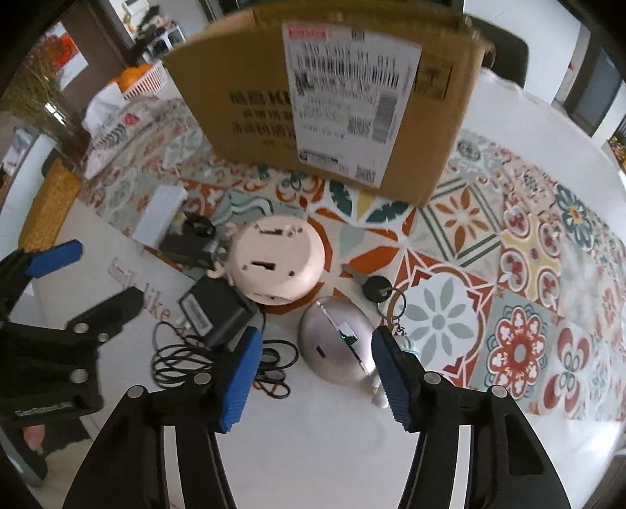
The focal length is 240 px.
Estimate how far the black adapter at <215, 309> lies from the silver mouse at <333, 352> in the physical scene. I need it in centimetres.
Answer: 8.9 centimetres
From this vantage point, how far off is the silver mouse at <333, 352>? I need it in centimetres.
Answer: 14.7 centimetres
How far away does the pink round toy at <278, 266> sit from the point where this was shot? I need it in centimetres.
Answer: 16.3 centimetres
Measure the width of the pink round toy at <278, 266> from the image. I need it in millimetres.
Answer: 70 millimetres
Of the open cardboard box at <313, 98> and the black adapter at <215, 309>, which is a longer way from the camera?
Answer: the black adapter
